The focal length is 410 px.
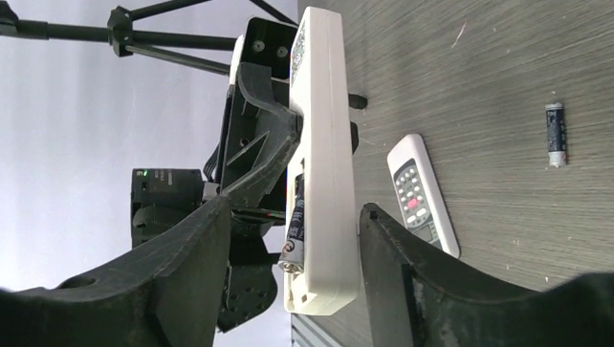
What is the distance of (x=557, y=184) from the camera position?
28.5 cm

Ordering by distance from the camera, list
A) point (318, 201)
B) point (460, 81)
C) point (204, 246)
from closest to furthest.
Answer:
point (204, 246) < point (318, 201) < point (460, 81)

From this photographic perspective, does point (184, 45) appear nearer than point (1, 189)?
Yes

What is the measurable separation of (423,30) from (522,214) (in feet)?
0.70

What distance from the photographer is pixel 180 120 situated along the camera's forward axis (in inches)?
29.84

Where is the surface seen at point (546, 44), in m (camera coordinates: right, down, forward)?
(0.168, -0.091, 0.288)

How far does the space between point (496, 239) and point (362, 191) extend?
0.23 metres

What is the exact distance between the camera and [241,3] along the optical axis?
799mm

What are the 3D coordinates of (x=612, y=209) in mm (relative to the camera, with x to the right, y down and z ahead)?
(186, 22, 252)

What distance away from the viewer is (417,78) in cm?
43.2

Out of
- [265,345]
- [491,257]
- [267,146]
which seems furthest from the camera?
[265,345]

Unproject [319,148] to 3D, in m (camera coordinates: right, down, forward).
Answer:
(0.005, -0.010, 0.165)

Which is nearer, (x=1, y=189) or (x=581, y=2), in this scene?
(x=581, y=2)

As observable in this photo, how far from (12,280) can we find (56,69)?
0.36 metres

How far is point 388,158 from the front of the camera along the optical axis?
1.503ft

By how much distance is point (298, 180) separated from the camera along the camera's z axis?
17.5 cm

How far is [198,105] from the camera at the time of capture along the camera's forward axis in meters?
0.77

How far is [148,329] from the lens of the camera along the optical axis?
0.231 ft

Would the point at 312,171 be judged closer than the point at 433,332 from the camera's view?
No

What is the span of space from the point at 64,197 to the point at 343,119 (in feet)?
2.22

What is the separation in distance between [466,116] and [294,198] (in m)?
0.24

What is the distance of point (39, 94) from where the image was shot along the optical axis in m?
0.68

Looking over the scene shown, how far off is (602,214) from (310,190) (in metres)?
0.21
